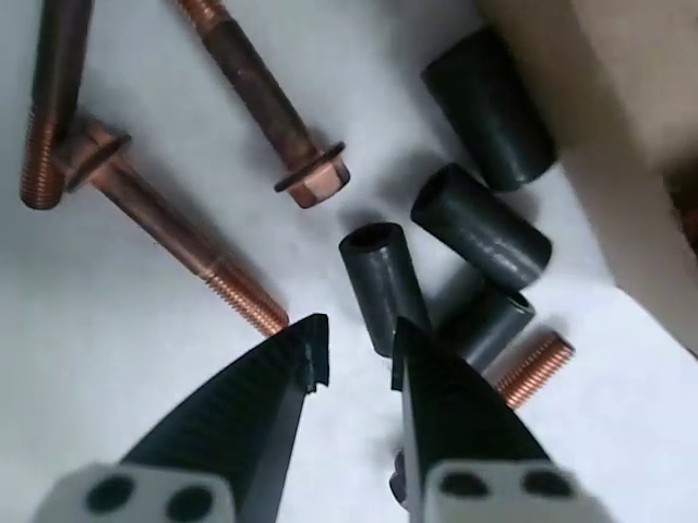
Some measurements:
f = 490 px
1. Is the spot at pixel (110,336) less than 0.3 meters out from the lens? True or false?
True
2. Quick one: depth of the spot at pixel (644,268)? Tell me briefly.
About 0.115 meters.
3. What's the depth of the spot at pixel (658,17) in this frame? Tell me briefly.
0.114 meters or so.
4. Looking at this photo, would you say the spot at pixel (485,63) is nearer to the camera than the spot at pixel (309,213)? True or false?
True
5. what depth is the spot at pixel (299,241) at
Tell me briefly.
Estimated at 0.139 meters.
